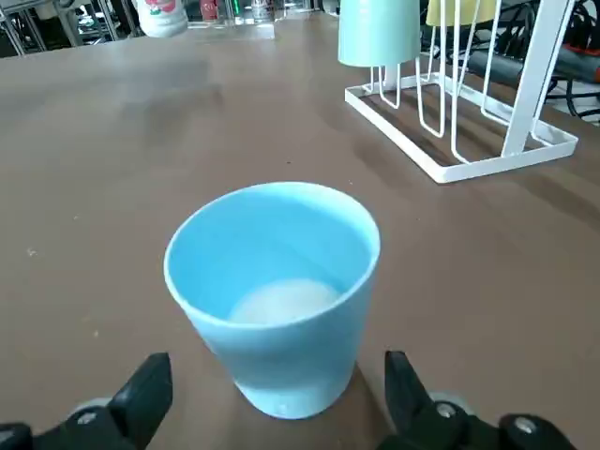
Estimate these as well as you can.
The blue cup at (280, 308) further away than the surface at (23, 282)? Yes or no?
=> no
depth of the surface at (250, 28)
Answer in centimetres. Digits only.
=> 86.2
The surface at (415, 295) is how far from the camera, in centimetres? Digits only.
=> 20.8
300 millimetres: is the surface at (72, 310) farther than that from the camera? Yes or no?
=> no
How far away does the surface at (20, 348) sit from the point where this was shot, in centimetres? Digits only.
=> 20.4
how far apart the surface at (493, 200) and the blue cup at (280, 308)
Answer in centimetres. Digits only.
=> 19.5
